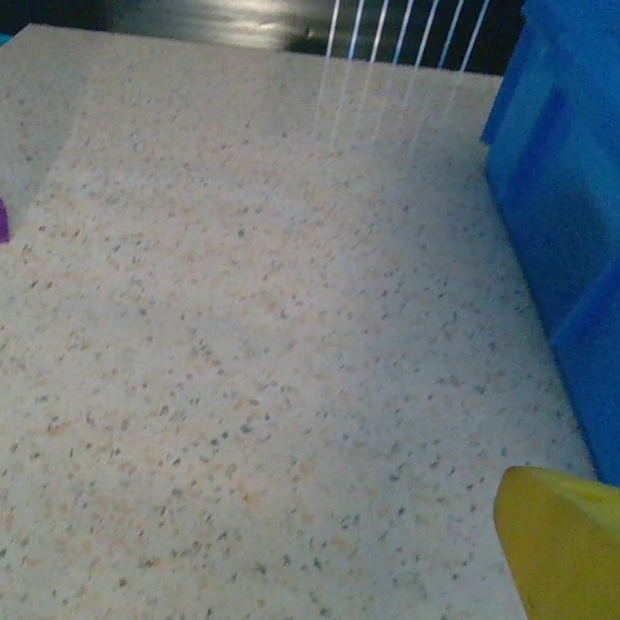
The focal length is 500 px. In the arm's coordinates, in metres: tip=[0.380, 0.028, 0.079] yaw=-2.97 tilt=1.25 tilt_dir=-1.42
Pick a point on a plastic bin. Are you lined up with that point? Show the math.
Plastic bin: pixel (567, 128)
Spot straight below the gripper: (225, 598)
Error right in the image ~ 0.132 m
Error up in the image ~ 0.157 m
Image right, in the arm's axes = (cos(yaw), sin(yaw)) = (cos(-2.97), sin(-2.97)) = (-0.985, -0.171)
Image up, in the arm's axes = (-sin(yaw), cos(yaw)) = (0.171, -0.985)
Move = error right * image right + error up * image up = 0.132 * (-0.985, -0.171) + 0.157 * (0.171, -0.985) = (-0.103, -0.177) m
New position = tip + move = (0.380, 0.028) + (-0.103, -0.177) = (0.277, -0.149) m
Distance to move = sqrt((-0.103)**2 + (-0.177)**2) = 0.205 m
Lined up (within 0.02 m)? 0.205 >= 0.02, so no
